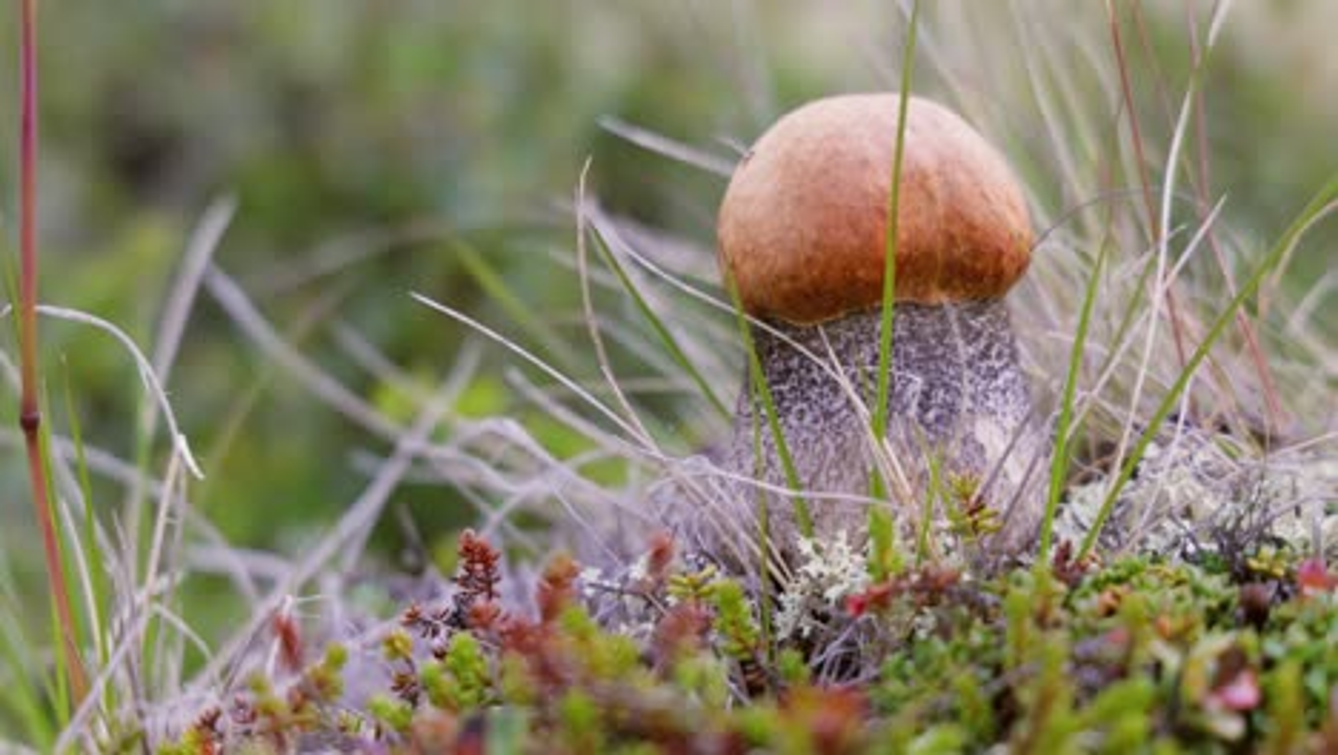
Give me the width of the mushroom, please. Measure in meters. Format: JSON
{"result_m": 0.051}

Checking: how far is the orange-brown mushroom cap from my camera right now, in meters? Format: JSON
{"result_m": 0.399}

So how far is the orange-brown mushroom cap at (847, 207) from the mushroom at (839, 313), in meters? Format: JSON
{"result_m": 0.023}

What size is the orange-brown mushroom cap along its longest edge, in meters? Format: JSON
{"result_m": 0.056}

